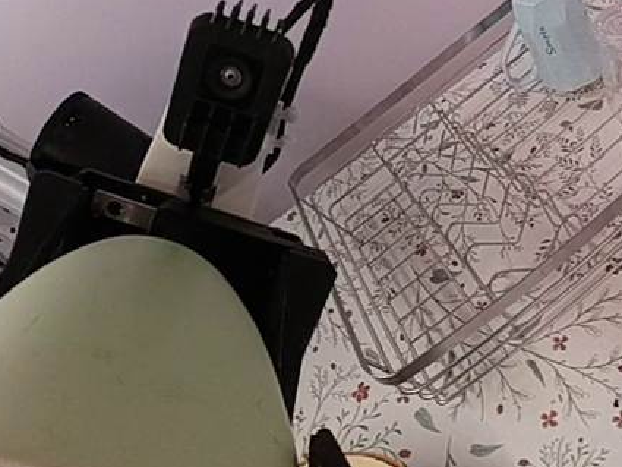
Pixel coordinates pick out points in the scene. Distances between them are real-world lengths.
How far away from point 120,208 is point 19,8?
549mm

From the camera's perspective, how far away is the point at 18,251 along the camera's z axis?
0.132 m

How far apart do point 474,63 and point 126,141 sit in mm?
570

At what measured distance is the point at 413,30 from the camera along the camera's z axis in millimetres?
677

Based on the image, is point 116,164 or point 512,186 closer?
point 116,164

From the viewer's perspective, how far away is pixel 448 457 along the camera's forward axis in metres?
0.352

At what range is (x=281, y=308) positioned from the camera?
15.9cm

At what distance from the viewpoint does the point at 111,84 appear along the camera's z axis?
0.624 metres

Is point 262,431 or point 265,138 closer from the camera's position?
point 262,431

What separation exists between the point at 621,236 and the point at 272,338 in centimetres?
35.3

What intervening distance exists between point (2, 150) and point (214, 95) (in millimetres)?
261

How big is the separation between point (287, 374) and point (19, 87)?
64.6cm

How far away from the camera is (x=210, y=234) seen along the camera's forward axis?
0.177 meters

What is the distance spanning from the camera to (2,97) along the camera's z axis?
0.588 metres

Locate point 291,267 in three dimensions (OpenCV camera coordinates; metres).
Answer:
(-0.007, 0.012, 0.173)

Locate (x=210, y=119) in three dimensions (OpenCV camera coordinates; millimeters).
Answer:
(-34, -38, 162)

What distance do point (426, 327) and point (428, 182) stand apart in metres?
0.197

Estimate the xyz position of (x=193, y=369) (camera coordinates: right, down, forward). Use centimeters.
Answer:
(-1.8, 2.1, 7.4)

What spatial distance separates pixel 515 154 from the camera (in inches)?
20.07

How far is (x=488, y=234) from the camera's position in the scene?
47.2 centimetres

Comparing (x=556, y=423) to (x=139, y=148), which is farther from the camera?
(x=556, y=423)

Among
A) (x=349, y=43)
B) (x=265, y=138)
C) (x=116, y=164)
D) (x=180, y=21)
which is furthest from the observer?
(x=349, y=43)

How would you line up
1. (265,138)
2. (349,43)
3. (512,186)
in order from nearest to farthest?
(265,138) < (512,186) < (349,43)
